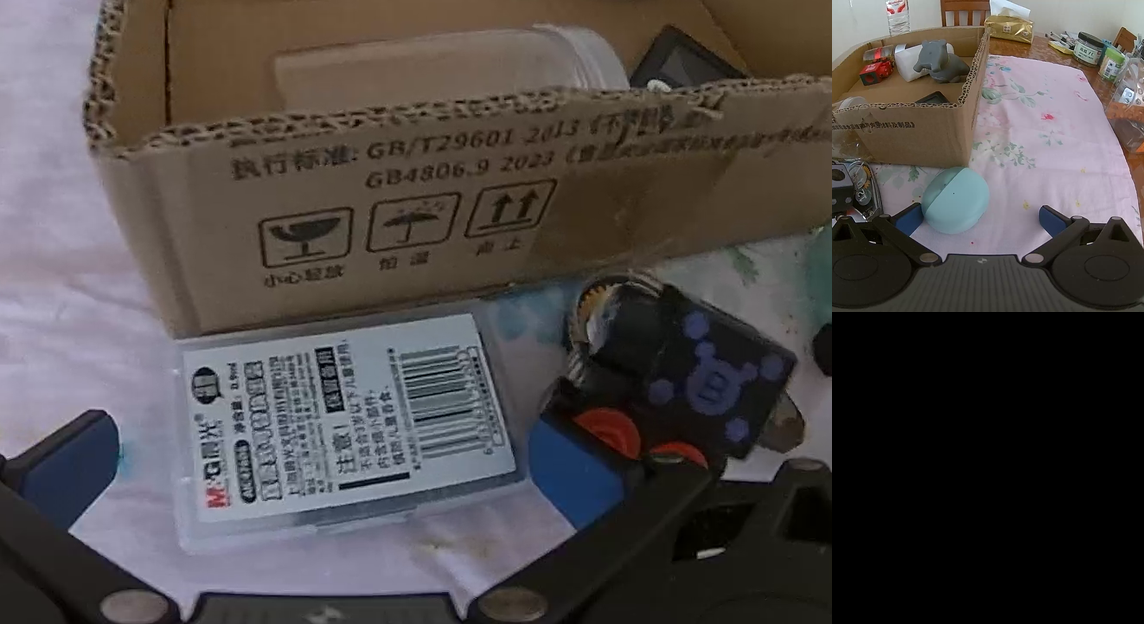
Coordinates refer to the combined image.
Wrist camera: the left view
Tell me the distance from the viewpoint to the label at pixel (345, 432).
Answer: Roughly 15.1 centimeters.
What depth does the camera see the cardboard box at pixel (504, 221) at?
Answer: Roughly 14.9 centimeters.
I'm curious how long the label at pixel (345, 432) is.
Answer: Roughly 7.6 centimeters.
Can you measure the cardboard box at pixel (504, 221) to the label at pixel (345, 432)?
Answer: Roughly 6.3 centimeters.
